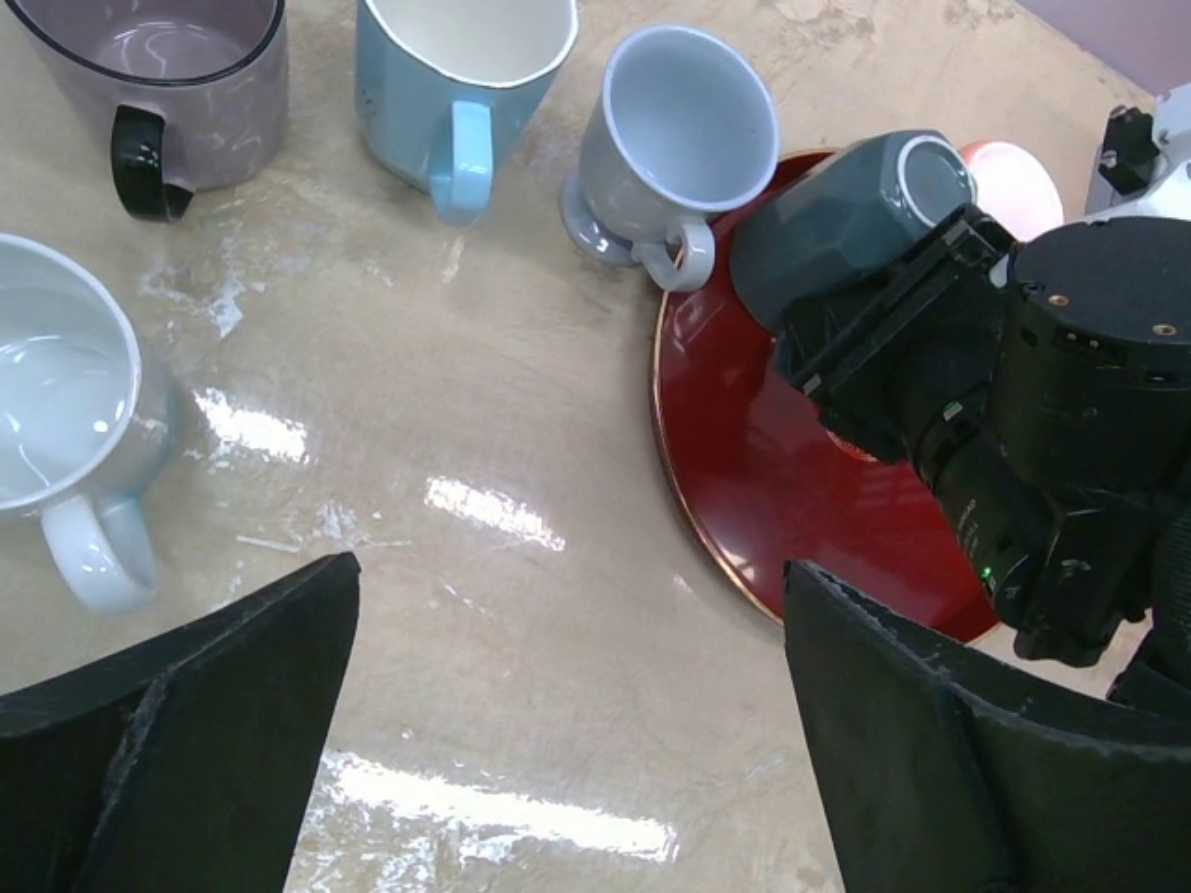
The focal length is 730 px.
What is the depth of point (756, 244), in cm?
37.2
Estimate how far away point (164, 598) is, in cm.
29.8
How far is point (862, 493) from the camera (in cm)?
42.9
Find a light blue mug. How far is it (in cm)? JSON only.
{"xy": [456, 75], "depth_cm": 26.8}
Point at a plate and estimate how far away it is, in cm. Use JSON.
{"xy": [782, 484], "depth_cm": 41.0}
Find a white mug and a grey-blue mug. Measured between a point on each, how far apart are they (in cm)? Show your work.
White mug: pixel (66, 410), depth: about 29.4 cm
Grey-blue mug: pixel (680, 140), depth: about 35.1 cm
Difference across the image: about 29.1 cm
Depth difference = 35.1 - 29.4 = 5.7 cm
Distance = sqrt(difference across the image^2 + depth difference^2) = sqrt(29.1^2 + 5.7^2) = 29.7 cm
